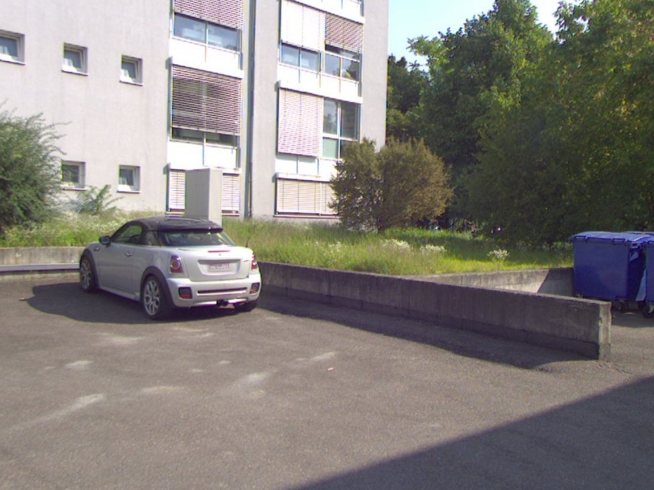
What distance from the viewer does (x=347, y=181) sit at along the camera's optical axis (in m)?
21.0

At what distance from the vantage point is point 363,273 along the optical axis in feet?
31.7

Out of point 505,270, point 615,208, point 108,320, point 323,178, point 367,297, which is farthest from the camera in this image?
point 323,178

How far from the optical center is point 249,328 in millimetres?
8738

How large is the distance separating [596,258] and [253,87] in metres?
13.9

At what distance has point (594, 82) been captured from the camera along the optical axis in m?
17.9

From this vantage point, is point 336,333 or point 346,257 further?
point 346,257

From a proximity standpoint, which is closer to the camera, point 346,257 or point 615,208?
point 346,257

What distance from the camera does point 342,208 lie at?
21501 mm

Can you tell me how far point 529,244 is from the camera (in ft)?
46.9

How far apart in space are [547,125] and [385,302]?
9685 mm

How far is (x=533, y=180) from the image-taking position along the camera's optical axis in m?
16.8

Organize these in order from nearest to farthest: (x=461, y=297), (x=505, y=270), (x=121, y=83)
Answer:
(x=461, y=297), (x=505, y=270), (x=121, y=83)

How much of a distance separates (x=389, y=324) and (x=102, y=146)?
12978 millimetres

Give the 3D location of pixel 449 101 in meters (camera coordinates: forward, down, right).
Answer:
(34.07, -7.11, 6.31)

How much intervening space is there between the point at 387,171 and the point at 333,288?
11.1 meters

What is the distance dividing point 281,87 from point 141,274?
14.8m

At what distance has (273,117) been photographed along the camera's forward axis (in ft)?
75.9

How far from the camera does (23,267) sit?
12025 mm

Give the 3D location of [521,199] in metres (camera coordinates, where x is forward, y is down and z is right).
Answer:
(16.75, -1.10, 4.88)

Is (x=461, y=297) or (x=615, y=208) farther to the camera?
(x=615, y=208)

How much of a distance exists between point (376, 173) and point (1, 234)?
1117 cm

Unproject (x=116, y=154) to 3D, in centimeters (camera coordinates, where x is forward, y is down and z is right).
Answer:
(1906, -248, -603)
